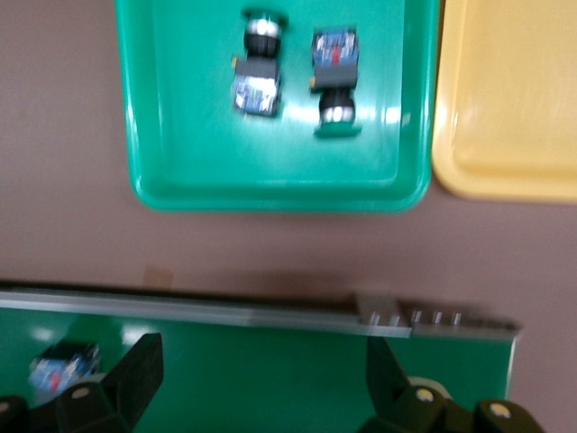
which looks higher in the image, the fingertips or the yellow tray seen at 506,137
The yellow tray seen at 506,137
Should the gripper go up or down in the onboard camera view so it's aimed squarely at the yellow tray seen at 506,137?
Up
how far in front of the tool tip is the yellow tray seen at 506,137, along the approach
135 mm
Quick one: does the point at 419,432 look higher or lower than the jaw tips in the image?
Lower
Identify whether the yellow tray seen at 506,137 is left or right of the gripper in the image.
Right
